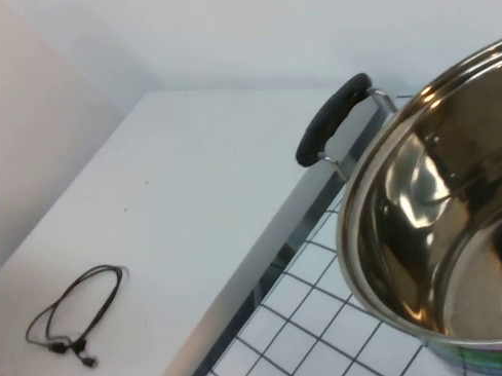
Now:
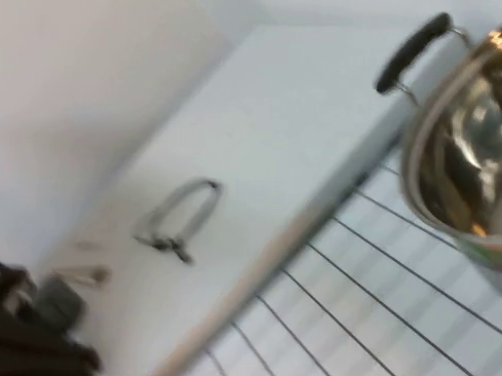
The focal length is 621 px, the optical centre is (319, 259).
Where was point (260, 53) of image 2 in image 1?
[158, 122]
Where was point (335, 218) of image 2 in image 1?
[263, 304]
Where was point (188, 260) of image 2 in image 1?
[92, 363]
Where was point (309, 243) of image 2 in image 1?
[237, 336]
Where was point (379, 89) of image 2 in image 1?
[302, 162]
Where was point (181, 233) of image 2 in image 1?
[82, 332]
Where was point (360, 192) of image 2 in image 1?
[288, 272]
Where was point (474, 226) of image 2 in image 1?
[426, 306]
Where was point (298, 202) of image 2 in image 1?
[216, 285]
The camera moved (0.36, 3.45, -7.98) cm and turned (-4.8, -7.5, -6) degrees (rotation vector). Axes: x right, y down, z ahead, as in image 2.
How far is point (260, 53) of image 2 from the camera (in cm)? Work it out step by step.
Match in image 1: (158, 122)
Lens distortion: small
Without the rotation = (158, 122) rotated by (4.8, 7.5, 6) degrees = (257, 58)
Shift in y = 58 - 53 = 5 px, too small to triangulate
Depth ≈ 117.2 cm
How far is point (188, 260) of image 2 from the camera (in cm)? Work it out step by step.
Match in image 1: (92, 363)
Lens distortion: small
Without the rotation = (92, 363) rotated by (4.8, 7.5, 6) degrees = (175, 288)
Shift in y = 288 - 260 = 28 px
Pixels from centre = 288 - 259 = 29 px
Depth = (focal length × move down - pixels from centre × move ahead) / shift = (621 × 3.45 - 29 × (-7.98)) / 28 = (2142.45 - (-231.42)) / 28 = 2373.87 / 28 = 84.8 cm
